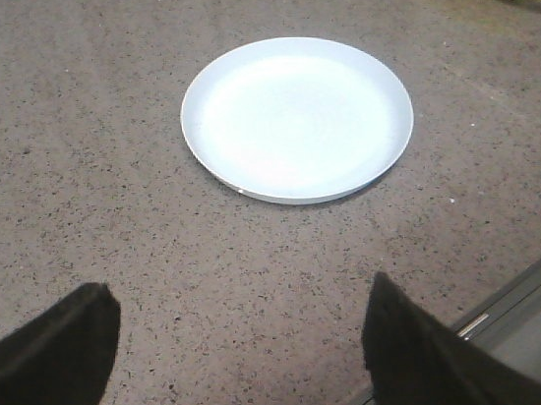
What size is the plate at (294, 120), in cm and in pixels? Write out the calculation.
Real size ≈ 18.1 cm
Opposite edges: (181, 120), (412, 120)
Size in pixels = 412 − 181 = 231 px
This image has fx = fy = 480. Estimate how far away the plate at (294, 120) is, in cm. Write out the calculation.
Depth = focal length × real size / size in pixels = 480 × 18.1 / 231 = 37.6 cm
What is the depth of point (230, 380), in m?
0.283
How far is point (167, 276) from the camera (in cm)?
32.5
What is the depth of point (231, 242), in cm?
33.8
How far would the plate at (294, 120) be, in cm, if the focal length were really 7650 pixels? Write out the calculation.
Depth = focal length × real size / size in pixels = 7650 × 18.1 / 231 = 599.4 cm
